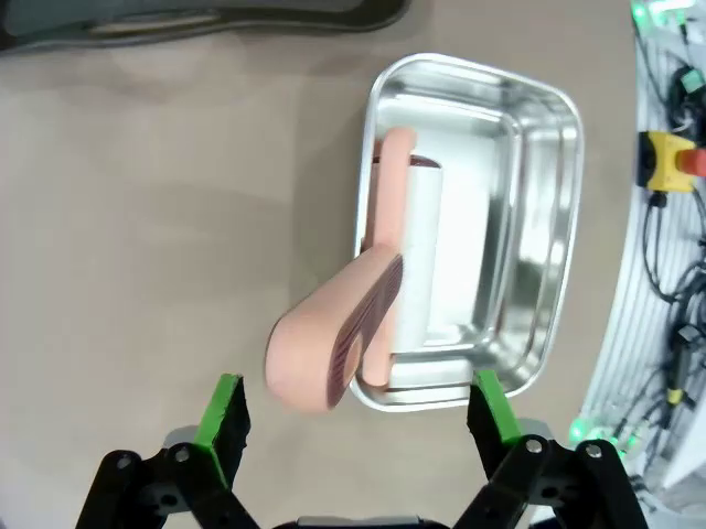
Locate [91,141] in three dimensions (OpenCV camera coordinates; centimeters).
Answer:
(-15.0, -7.5, 18.9)

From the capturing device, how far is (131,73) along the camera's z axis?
0.18m

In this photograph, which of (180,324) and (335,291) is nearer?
(335,291)

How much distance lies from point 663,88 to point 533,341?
1.665 feet

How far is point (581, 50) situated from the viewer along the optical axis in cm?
23.4

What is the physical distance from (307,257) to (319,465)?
0.523 ft

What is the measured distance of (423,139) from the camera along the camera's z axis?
228 mm

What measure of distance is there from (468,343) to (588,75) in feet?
0.73

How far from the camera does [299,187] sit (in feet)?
0.73

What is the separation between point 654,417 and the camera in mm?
578

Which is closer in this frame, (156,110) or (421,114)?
(156,110)

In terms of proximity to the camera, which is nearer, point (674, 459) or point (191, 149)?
point (191, 149)

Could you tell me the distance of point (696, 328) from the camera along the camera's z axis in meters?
0.50

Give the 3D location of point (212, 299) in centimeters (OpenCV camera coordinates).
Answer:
(-8.3, 1.7, 22.9)

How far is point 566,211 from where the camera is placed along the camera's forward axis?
8.10 inches

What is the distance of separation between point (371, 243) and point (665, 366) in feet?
2.30

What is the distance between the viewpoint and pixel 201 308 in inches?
9.00
